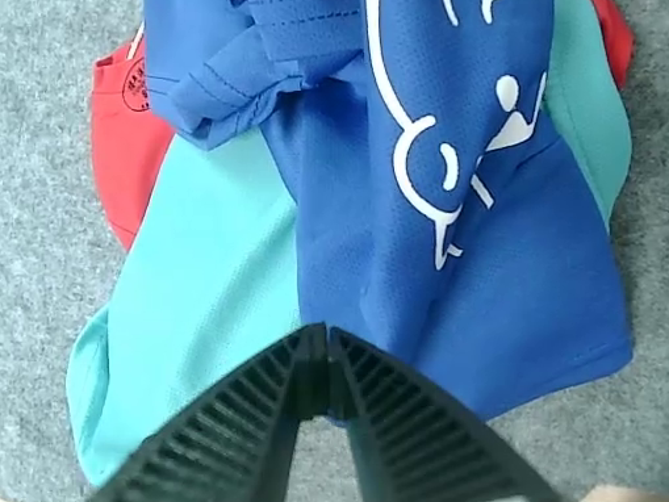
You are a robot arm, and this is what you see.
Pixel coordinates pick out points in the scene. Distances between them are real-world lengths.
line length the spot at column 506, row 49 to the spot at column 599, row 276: 93 mm
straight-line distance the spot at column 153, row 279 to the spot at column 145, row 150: 68 mm
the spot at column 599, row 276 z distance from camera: 207 mm
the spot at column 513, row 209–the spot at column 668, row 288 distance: 89 mm
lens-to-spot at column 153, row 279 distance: 268 mm
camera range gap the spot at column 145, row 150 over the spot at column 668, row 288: 59 mm
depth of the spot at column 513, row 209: 196 mm
